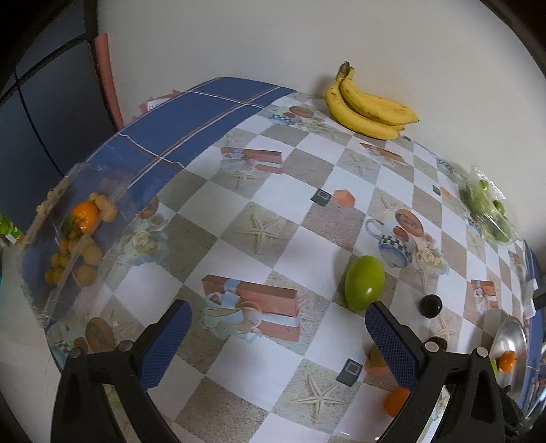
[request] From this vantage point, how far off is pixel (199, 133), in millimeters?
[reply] 314 millimeters
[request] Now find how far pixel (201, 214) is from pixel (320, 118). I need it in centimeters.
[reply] 31.0 centimeters
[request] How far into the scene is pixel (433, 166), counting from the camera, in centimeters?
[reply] 34.4 centimeters
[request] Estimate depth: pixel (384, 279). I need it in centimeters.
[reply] 18.3 centimeters
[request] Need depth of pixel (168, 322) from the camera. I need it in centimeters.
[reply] 8.1 centimeters
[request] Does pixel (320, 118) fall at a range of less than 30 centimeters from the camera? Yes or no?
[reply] no
